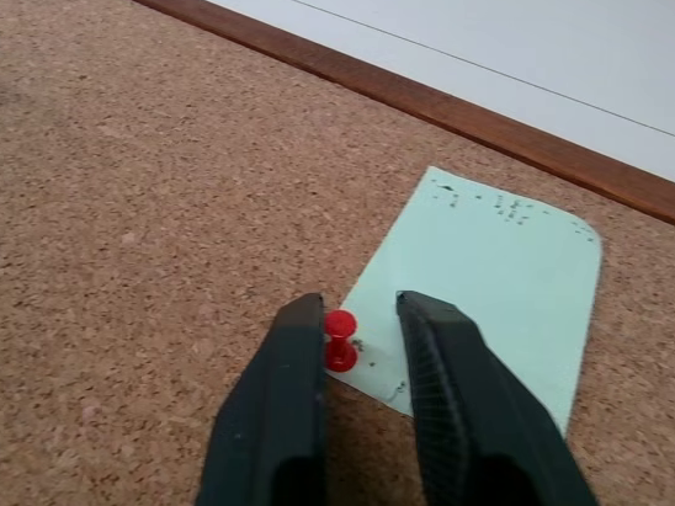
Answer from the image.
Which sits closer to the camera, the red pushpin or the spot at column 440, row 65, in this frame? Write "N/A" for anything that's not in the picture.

The red pushpin.

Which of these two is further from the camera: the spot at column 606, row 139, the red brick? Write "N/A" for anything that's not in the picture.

N/A

